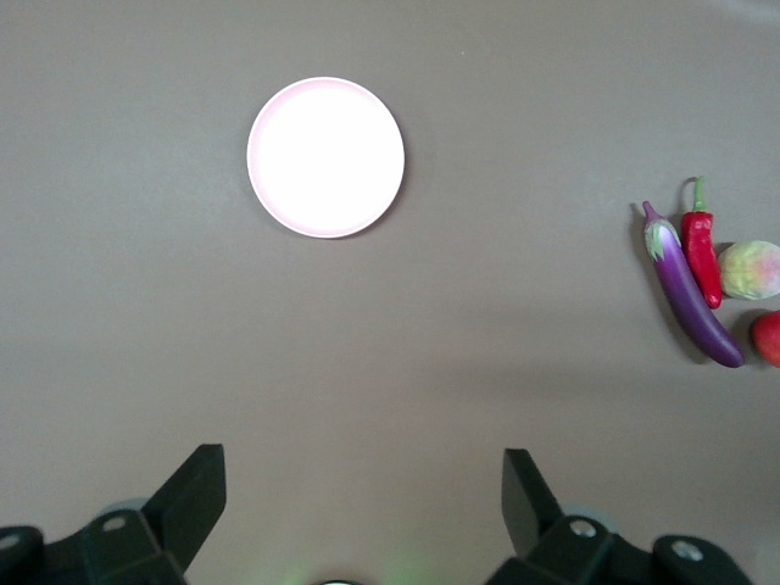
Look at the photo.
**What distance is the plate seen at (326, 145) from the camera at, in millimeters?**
608 mm

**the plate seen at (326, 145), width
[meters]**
0.198 m

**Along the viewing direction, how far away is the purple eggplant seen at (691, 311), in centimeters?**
61.4 cm

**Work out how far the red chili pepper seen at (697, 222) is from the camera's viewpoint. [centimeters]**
60.5 cm

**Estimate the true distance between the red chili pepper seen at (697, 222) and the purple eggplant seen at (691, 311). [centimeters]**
11.6 cm

